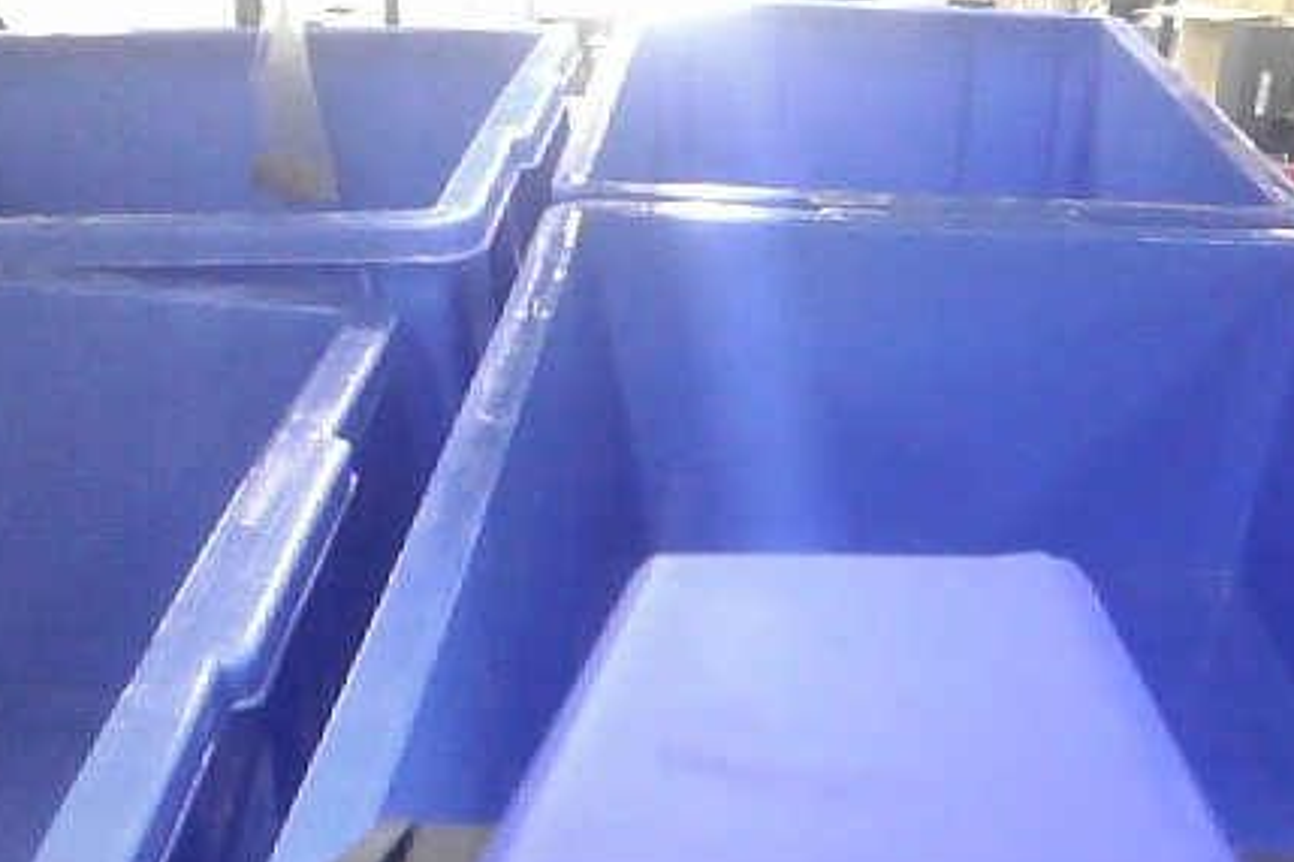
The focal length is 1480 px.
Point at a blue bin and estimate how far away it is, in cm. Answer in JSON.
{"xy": [818, 103], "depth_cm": 103.1}
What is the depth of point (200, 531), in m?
0.57
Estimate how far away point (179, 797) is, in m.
0.32
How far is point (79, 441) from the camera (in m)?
0.55
